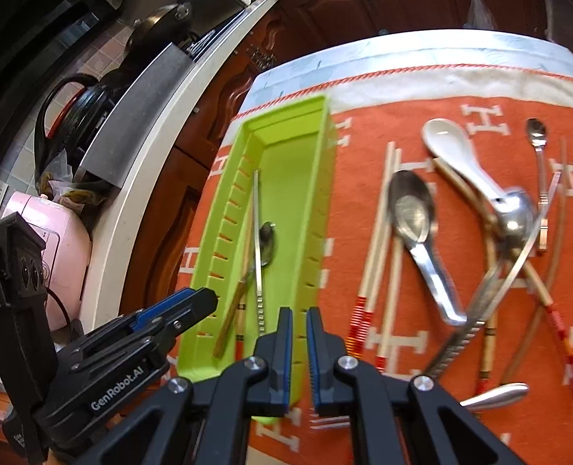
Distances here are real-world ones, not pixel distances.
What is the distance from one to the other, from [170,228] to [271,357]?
0.371m

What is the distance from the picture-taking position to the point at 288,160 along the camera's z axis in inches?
11.04

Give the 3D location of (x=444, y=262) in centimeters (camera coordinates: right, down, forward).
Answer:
(11.7, 2.0, 15.5)

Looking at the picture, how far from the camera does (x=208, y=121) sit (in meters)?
0.457

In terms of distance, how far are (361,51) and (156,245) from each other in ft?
1.528

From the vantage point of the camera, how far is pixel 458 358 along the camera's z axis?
0.403 feet

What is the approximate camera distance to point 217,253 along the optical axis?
9.72 inches

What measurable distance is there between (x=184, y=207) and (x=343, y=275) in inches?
13.01

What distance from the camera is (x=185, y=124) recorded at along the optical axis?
406 mm

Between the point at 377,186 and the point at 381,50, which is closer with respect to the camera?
the point at 377,186

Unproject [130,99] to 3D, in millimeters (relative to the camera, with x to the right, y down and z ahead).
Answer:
(-285, -247, 336)

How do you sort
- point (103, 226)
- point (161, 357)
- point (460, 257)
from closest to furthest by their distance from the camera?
point (161, 357) → point (460, 257) → point (103, 226)

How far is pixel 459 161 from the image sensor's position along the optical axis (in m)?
0.164

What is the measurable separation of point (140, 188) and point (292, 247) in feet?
0.842

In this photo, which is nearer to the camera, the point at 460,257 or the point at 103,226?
the point at 460,257

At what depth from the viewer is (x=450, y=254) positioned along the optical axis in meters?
0.154

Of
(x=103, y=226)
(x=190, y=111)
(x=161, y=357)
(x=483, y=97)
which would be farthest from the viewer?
(x=190, y=111)

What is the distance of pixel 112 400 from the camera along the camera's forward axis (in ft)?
0.217

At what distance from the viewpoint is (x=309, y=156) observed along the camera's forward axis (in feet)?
0.871

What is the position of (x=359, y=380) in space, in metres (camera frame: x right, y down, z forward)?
(0.023, 0.047, 0.066)

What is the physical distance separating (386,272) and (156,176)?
0.350 m

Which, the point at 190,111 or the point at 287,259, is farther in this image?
the point at 190,111

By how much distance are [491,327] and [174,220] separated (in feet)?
1.464
